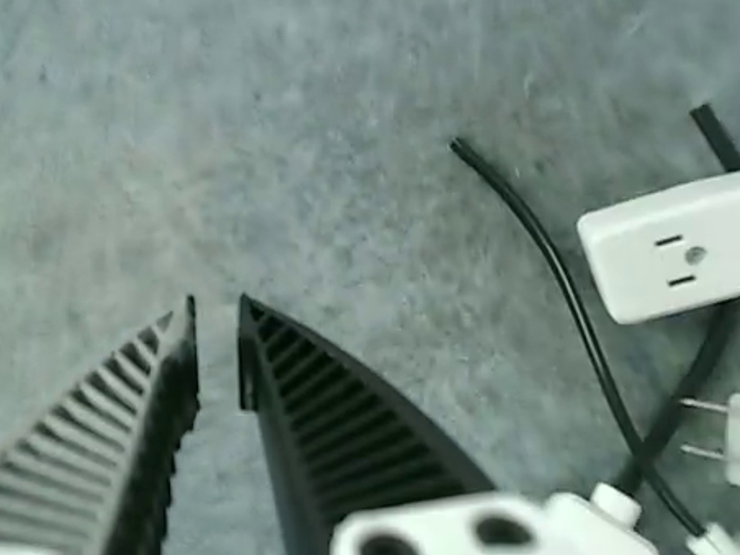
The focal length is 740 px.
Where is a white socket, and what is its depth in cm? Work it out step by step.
Position in the image: (685, 244)
Opposite edges: (676, 188), (708, 303)
Size in the image = sqrt((708 - 676)**2 + (303 - 188)**2) = 119 px
Physical size ~ 3.2 cm
Depth = focal length * physical size / size in the image = 740 * 3.2 / 119 = 19.9 cm
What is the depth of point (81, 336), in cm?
27.2
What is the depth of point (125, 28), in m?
0.296
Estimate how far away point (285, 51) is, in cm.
27.3
